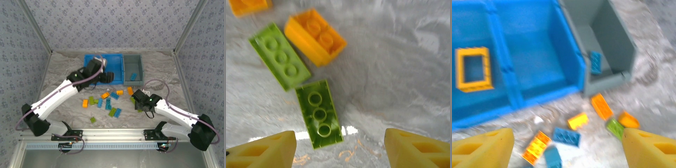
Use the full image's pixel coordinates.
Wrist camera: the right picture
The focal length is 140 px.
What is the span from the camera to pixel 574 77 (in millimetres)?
331

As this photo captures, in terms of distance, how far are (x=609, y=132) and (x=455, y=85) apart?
0.400 metres

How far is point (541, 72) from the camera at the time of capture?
1.242ft

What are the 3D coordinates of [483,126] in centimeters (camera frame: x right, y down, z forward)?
(-18.5, 9.5, 30.6)

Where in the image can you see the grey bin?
(616, 45)

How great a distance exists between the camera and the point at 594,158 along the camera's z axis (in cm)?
33.9

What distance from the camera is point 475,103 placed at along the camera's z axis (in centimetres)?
31.5

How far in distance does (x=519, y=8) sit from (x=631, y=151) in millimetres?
358

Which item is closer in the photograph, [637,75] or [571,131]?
[571,131]

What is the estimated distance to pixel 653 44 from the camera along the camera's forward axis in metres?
0.526

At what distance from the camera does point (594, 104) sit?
1.198 feet

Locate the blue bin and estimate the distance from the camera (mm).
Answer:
(504, 70), 247 mm

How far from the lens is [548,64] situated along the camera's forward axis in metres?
0.391

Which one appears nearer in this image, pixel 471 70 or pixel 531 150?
pixel 531 150

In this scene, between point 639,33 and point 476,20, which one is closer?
point 476,20

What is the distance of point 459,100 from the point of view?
1.013ft

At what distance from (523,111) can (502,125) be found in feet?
0.179

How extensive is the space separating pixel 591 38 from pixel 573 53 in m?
0.189

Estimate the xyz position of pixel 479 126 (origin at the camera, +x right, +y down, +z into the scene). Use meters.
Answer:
(-0.193, 0.095, 0.304)
